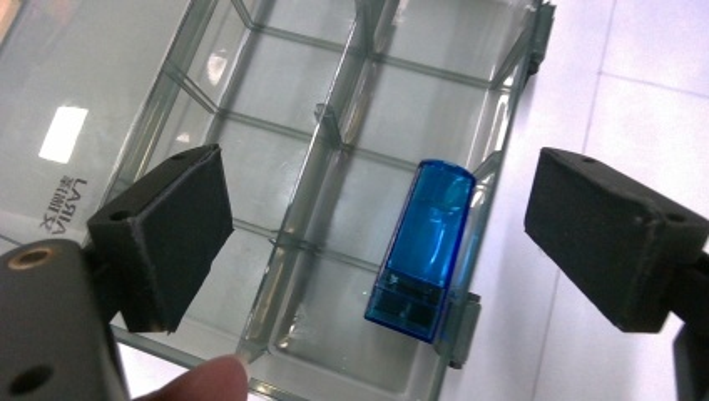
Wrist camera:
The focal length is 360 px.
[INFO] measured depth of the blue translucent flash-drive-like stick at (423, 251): 11 cm.
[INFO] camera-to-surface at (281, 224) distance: 16 cm.
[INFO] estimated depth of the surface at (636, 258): 7 cm.
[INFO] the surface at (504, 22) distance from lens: 18 cm.
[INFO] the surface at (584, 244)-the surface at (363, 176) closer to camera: The surface at (584, 244).
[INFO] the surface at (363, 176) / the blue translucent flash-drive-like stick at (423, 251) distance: 6 cm.
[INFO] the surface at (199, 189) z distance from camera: 8 cm.
